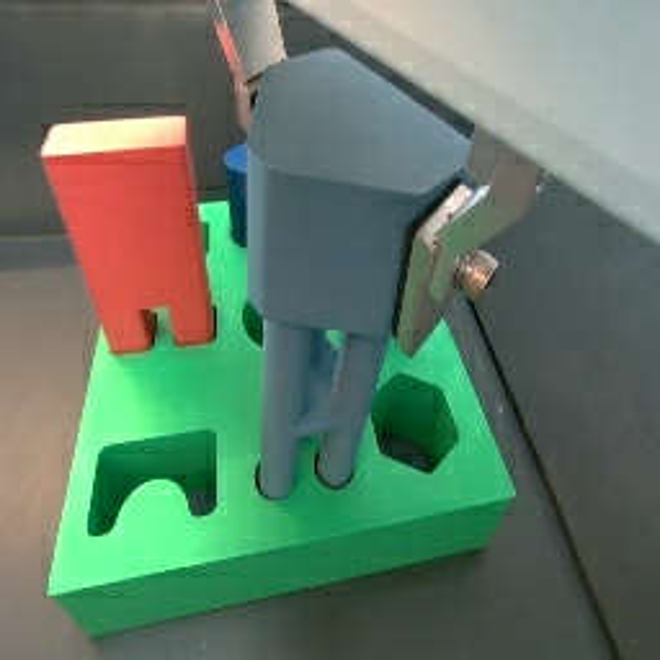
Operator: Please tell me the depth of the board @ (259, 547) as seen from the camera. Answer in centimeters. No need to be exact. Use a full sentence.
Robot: Seen from the camera, the board @ (259, 547) lies at a depth of 19 centimeters.
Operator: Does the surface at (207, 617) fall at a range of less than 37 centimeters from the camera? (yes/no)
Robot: yes
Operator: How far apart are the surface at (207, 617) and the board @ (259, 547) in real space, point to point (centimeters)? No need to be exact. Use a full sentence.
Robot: In the real scene, the surface at (207, 617) and the board @ (259, 547) are separated by 6 centimeters, point to point.
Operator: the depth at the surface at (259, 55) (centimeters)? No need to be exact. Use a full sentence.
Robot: Looking through the camera, the surface at (259, 55) is about 14 centimeters away.
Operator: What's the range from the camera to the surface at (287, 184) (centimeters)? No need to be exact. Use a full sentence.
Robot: The depth at the surface at (287, 184) is 11 centimeters.
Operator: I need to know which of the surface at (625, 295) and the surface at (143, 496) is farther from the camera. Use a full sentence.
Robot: Comparing the surface at (143, 496) and the surface at (625, 295), the more distant object is the surface at (625, 295).
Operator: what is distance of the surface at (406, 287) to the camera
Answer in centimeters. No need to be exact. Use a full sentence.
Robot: By my estimate, the surface at (406, 287) is 13 centimeters from the camera.
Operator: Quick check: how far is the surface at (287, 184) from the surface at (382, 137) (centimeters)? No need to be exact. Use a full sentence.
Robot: The distance of the surface at (287, 184) from the surface at (382, 137) is about 4 centimeters.
